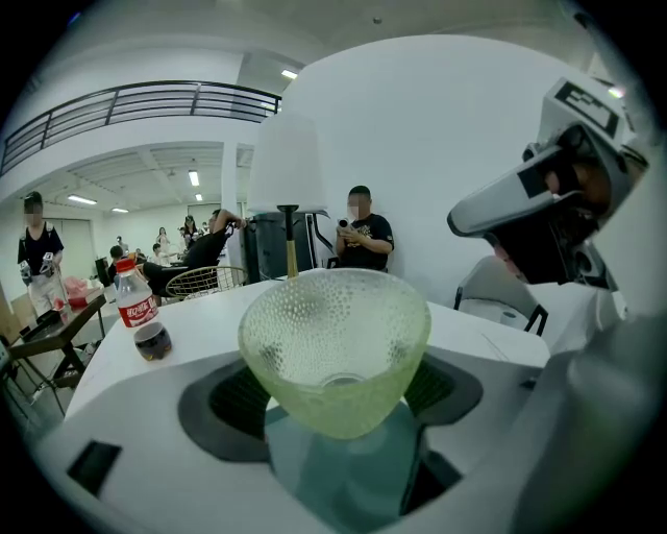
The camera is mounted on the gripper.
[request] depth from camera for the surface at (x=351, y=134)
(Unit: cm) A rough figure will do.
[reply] roughly 130 cm
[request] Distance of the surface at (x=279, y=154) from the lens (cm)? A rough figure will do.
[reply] roughly 21 cm
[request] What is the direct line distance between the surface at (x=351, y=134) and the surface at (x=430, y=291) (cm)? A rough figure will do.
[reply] roughly 164 cm
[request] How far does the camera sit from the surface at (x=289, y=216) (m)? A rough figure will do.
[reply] roughly 0.30 m
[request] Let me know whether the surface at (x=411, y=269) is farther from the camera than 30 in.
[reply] yes
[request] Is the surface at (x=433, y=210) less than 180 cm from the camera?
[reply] yes
